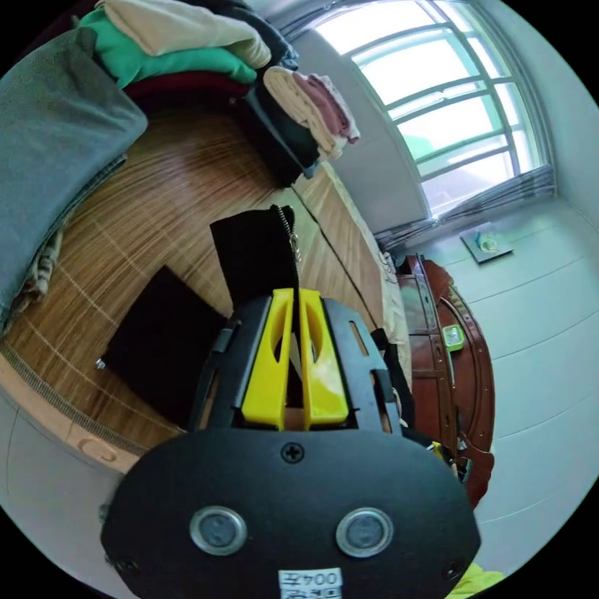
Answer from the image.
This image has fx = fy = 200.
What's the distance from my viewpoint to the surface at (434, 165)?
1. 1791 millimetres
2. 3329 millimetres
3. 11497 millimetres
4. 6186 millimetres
1.
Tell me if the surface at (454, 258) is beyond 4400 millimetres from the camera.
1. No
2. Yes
1.
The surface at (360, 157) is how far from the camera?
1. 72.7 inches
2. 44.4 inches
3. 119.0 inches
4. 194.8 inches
1.
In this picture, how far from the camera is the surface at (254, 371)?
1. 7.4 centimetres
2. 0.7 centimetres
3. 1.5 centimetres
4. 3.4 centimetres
1.
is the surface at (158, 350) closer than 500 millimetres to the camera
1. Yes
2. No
1.
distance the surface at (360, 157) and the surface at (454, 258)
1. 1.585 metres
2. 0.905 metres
1.
